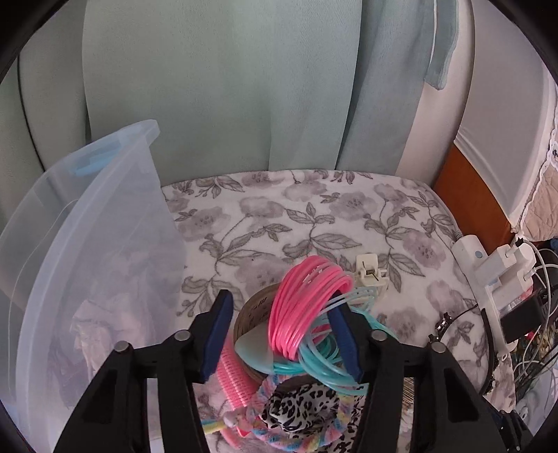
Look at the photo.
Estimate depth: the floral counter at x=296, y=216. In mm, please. 284 millimetres
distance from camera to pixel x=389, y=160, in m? 0.328 metres
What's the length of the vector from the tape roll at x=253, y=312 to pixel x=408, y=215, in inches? 10.6 inches
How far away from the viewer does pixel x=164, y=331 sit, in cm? 17.8 centimetres
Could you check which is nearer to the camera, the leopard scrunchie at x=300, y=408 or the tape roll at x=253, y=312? the leopard scrunchie
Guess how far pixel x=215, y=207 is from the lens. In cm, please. 30.2 centimetres
